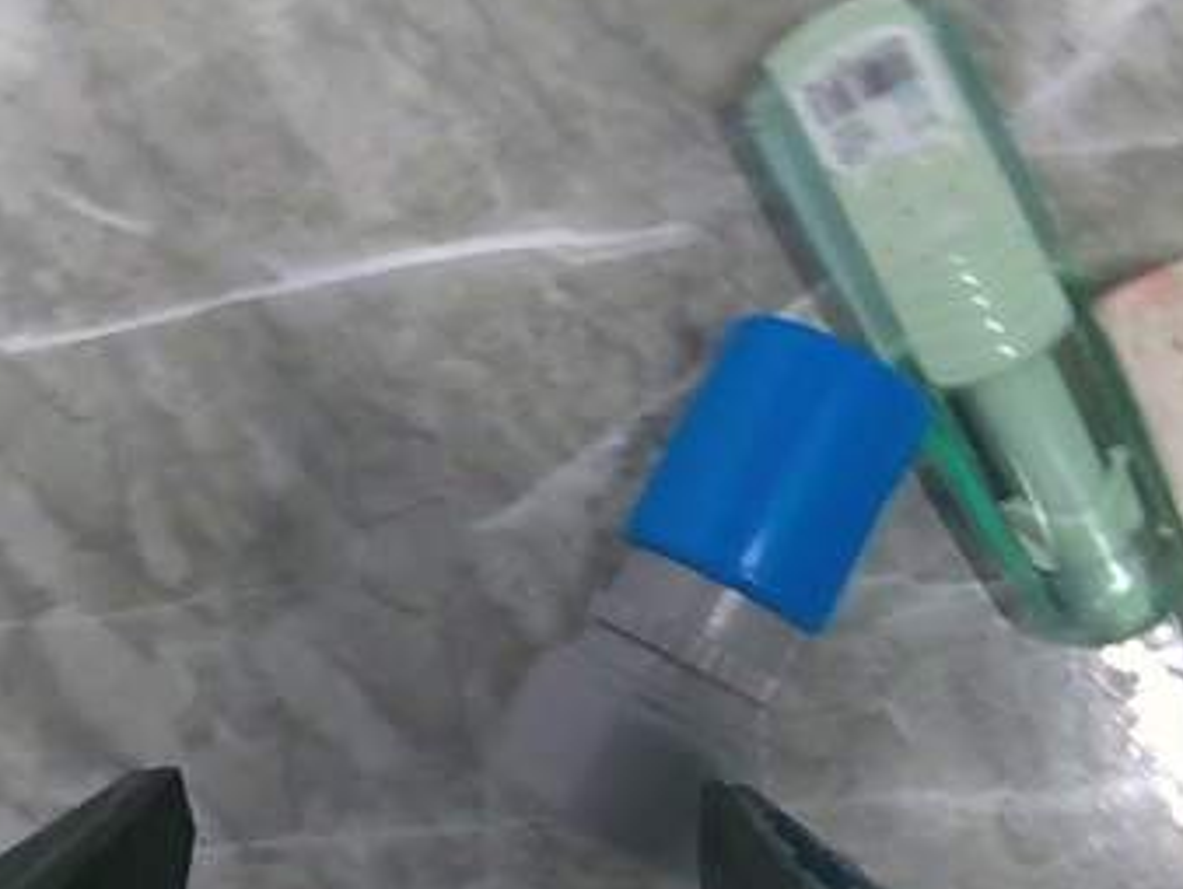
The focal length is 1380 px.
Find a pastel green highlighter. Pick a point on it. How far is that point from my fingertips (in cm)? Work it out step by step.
Where the fingertips would meet: at (441, 812), depth: about 14.9 cm
Pastel green highlighter: at (876, 131), depth: about 16.6 cm
Forward = object depth - fingertip depth = 16.6 - 14.9 = 1.7 cm
Right of the fingertips: about 5.2 cm
Down from the fingertips: about -8.1 cm
Straight-line distance = sqrt(forward^2 + right^2 + down^2) = sqrt(1.7^2 + 5.2^2 + (-8.1)^2) = 9.8 cm
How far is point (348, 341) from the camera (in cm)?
19.1
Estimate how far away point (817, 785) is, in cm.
18.3
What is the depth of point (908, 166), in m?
0.166
